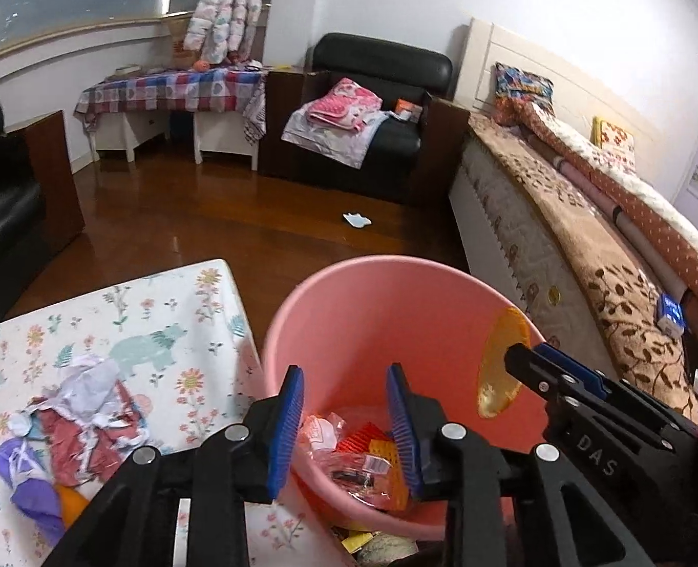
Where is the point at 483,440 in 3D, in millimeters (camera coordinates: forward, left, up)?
(70, -35, -41)

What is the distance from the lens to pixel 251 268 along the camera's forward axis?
3.312ft

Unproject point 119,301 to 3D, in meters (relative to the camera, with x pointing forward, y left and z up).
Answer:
(0.214, 0.192, -0.013)

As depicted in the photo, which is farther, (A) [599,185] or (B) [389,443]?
(A) [599,185]

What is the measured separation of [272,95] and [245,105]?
158 millimetres

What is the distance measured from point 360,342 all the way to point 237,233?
96.5 centimetres

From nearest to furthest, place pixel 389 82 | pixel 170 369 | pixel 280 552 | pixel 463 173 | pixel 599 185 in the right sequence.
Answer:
pixel 280 552 → pixel 170 369 → pixel 599 185 → pixel 463 173 → pixel 389 82

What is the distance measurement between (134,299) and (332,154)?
1.224 meters

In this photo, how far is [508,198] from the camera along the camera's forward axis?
2.622 feet

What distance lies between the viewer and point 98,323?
0.196 meters

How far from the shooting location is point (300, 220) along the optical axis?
4.093 ft

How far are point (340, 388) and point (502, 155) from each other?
35.73 inches

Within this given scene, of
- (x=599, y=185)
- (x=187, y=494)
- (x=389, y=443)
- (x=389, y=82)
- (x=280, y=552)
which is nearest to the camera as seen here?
(x=187, y=494)

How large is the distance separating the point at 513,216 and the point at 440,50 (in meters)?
1.464

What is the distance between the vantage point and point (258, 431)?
0.256 ft

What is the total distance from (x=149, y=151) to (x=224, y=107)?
77.0cm

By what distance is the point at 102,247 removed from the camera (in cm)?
95.5

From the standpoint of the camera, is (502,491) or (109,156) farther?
(109,156)

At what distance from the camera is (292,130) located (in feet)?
4.124

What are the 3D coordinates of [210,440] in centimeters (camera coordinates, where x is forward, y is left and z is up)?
(7.0, 3.6, -4.1)

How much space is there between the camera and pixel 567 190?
71.2cm

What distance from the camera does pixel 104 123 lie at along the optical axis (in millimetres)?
1329

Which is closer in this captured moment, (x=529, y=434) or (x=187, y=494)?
(x=187, y=494)
